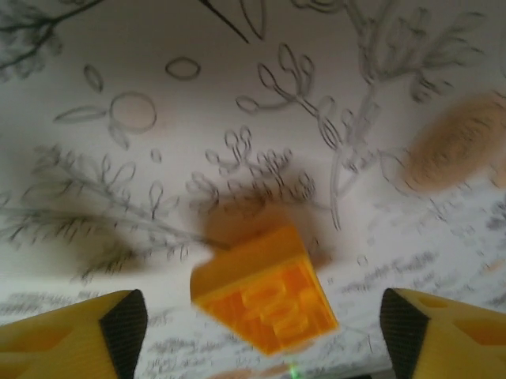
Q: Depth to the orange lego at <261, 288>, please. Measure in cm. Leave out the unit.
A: 8.6
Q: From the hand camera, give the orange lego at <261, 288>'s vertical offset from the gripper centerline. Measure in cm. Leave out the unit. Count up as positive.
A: +0.9
